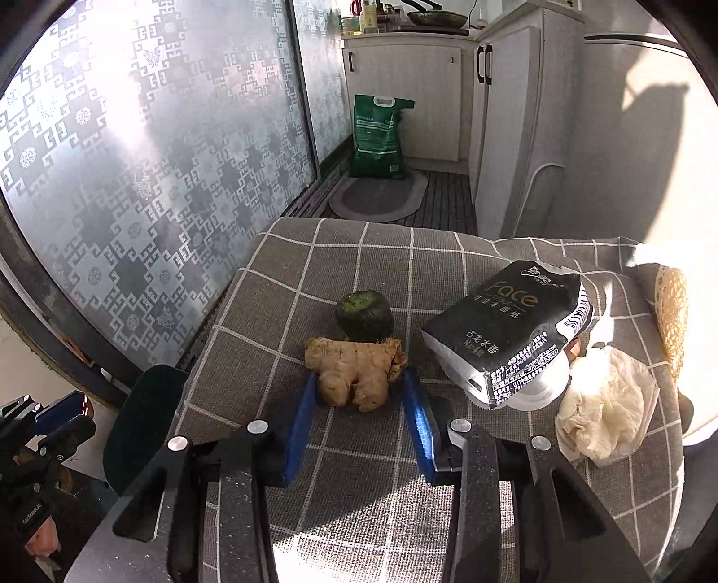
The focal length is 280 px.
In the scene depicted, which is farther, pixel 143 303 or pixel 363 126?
pixel 363 126

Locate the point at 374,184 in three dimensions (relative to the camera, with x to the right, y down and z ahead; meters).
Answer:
(0.070, -0.537, 1.178)

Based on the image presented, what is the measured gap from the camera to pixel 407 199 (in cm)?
107.0

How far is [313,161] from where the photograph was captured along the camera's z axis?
943 mm

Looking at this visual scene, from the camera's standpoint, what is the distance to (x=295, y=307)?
14.8 cm

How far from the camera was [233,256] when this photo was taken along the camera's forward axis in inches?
25.00

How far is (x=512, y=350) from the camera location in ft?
0.284

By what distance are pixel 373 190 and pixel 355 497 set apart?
1.193m

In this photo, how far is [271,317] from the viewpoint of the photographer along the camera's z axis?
13.9 centimetres

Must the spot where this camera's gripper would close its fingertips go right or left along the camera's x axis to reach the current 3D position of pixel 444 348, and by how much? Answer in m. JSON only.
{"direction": "right", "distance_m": 0.035}

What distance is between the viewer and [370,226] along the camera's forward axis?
18.8cm

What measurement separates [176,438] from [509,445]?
106 millimetres

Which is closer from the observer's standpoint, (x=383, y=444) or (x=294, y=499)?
(x=294, y=499)

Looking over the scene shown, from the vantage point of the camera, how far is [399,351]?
0.123m

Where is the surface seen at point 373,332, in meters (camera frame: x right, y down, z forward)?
(0.007, 0.015, 0.134)

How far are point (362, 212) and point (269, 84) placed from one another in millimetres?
598

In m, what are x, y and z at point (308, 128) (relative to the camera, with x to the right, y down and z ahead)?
(-0.180, -0.623, 0.839)

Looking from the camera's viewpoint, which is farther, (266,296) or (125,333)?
(125,333)

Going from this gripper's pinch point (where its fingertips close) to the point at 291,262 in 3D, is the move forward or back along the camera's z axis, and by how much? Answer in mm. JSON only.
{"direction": "forward", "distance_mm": 38}

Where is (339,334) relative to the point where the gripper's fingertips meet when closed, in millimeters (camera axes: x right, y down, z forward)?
(-11, -19, 18)

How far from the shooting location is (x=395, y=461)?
3.98 inches

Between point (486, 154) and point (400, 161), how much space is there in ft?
1.850

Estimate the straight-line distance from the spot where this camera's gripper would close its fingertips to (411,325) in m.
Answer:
0.041

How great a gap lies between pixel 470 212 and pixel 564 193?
0.690 m

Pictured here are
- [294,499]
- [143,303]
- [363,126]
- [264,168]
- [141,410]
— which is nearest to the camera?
[294,499]

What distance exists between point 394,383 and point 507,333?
54 mm

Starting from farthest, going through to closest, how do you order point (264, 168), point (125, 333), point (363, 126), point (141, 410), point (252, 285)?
point (363, 126) → point (264, 168) → point (125, 333) → point (141, 410) → point (252, 285)
